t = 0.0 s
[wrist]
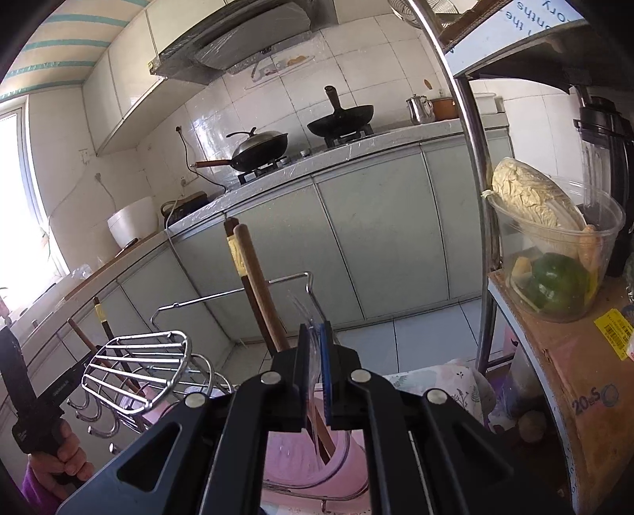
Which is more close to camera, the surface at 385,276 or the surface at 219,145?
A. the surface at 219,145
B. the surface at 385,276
B
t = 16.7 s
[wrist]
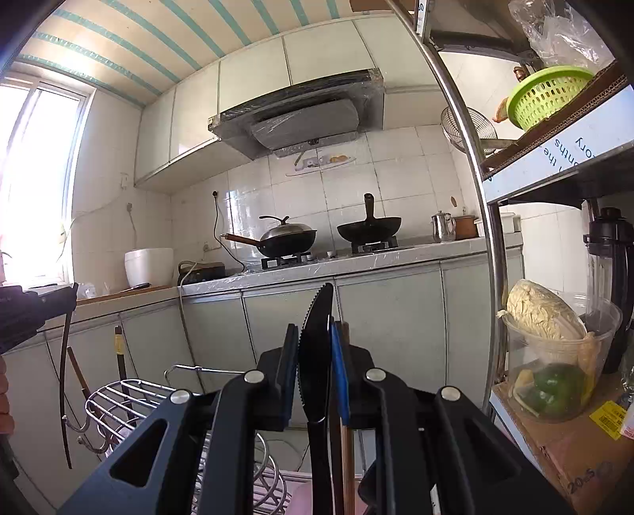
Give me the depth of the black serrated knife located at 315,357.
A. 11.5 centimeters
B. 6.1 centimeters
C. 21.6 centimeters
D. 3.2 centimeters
A
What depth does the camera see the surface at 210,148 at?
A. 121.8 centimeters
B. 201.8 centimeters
A
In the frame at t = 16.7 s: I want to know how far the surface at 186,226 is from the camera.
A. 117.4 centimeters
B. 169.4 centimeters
B
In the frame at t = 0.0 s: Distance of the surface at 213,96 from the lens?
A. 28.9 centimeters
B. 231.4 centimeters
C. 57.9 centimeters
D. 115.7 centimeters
D
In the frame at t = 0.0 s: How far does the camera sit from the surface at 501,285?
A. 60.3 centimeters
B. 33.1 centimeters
B
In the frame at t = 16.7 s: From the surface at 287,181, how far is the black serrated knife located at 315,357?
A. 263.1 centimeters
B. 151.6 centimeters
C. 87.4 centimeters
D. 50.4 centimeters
B
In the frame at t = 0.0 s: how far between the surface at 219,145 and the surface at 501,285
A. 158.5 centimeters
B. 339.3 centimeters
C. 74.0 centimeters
A
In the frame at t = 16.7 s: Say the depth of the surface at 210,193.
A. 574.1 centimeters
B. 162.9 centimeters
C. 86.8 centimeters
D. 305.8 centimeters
B
